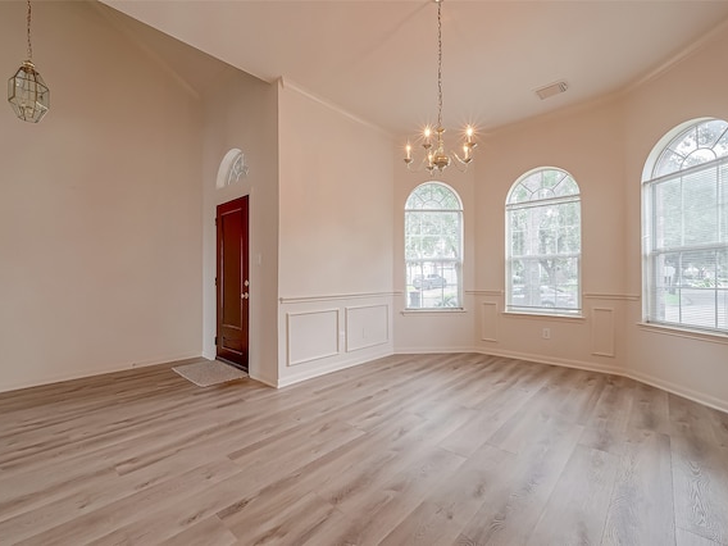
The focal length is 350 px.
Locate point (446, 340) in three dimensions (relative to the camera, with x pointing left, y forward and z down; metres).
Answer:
(-1.22, 5.15, 0.99)

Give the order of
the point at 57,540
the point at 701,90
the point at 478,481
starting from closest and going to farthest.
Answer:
the point at 57,540, the point at 478,481, the point at 701,90

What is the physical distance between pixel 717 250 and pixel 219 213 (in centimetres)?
539

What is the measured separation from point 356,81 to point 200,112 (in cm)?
264

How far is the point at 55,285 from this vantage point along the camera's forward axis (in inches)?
153

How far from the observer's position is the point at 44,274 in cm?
381

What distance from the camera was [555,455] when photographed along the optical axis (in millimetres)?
2294

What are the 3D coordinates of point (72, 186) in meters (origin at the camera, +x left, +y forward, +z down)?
(3.35, 3.99, -1.00)

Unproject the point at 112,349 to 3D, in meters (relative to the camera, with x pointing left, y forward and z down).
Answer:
(3.08, 4.25, 0.93)

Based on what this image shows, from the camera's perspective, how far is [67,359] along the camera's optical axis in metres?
3.93

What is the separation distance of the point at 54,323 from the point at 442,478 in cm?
436

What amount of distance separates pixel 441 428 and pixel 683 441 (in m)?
1.69

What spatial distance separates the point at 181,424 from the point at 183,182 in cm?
345

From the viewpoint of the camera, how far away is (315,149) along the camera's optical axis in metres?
4.10

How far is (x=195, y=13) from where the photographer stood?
276cm

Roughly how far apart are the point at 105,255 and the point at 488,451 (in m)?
4.64

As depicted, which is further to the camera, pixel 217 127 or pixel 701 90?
pixel 217 127

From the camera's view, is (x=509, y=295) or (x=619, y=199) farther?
(x=509, y=295)

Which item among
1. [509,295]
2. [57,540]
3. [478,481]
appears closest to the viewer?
[57,540]

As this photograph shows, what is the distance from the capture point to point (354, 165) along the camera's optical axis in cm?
460

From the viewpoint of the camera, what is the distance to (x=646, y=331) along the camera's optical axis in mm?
3791

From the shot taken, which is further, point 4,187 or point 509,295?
point 509,295

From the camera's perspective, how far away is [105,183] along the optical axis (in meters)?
4.23
